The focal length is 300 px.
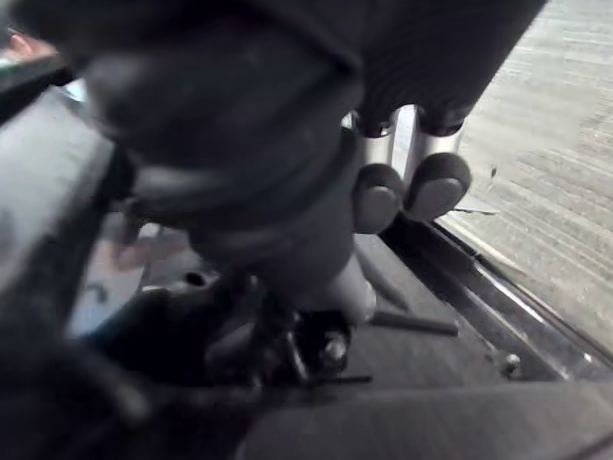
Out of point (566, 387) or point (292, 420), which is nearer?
point (292, 420)

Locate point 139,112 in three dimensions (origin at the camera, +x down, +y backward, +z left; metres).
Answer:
(-0.020, -0.050, 0.028)

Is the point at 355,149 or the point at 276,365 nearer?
the point at 355,149

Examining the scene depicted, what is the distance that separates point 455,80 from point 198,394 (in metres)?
0.097

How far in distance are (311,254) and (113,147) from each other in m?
0.102

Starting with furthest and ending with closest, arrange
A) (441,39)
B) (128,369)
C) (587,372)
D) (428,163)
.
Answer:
(587,372) → (428,163) → (128,369) → (441,39)

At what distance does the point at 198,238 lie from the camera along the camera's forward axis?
7.2 cm

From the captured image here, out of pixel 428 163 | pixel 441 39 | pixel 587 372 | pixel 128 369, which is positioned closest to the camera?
pixel 441 39

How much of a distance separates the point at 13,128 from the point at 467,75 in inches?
6.74

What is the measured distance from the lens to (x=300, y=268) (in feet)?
0.263

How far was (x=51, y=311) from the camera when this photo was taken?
68mm

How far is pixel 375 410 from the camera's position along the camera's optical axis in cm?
7.2

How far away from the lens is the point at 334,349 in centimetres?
9.6

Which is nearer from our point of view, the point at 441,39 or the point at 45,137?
the point at 441,39

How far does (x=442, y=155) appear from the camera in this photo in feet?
0.346

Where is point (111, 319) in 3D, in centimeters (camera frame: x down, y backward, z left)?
(3.0, -9.8, 6.5)

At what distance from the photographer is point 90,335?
97mm

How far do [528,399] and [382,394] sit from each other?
0.154ft

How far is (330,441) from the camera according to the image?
6.4 centimetres

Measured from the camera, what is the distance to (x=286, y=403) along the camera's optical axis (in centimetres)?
7.0

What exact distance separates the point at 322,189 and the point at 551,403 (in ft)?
0.309

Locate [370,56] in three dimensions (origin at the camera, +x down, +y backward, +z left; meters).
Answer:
(-0.038, -0.067, -0.014)

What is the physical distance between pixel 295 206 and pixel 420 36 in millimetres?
43
